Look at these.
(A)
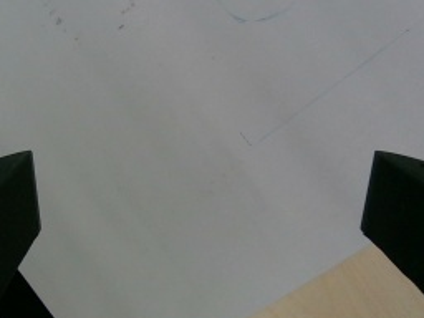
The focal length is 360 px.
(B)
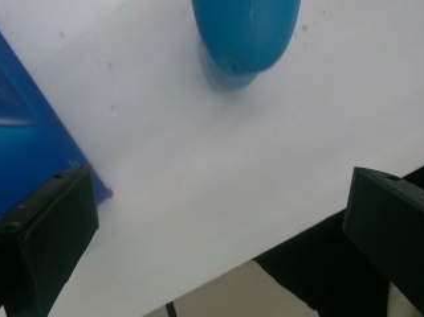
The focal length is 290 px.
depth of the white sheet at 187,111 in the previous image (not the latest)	34 centimetres.
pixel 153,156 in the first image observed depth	35 centimetres.
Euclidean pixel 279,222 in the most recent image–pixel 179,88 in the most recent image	20 centimetres.
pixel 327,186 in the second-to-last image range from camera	35 centimetres.
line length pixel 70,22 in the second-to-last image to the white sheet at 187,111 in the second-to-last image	15 centimetres.
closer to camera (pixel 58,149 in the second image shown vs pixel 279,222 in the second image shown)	Pixel 58,149 in the second image shown.
